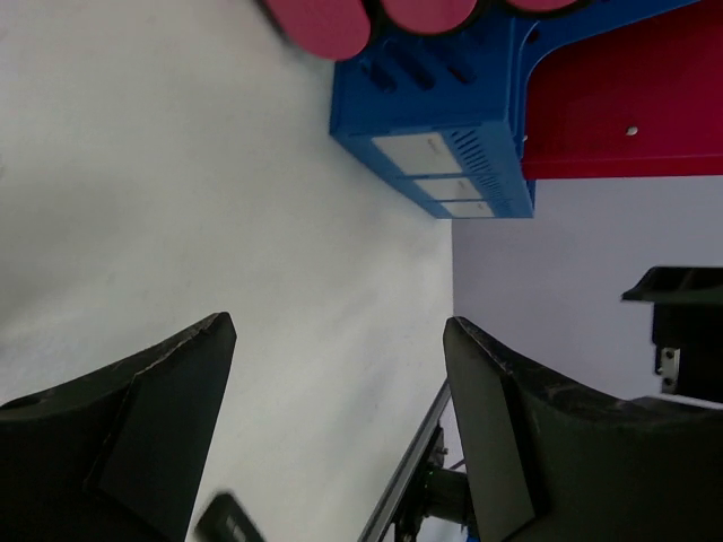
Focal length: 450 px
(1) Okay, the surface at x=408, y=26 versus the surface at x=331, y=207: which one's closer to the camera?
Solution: The surface at x=408, y=26
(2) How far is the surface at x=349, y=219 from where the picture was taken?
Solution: 37.2 cm
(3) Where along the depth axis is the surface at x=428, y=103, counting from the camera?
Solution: 30.1 cm
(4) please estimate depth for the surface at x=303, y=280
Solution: 30.8 cm
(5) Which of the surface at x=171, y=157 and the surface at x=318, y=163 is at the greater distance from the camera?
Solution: The surface at x=318, y=163
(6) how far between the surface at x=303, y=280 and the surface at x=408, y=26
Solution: 17.0 cm
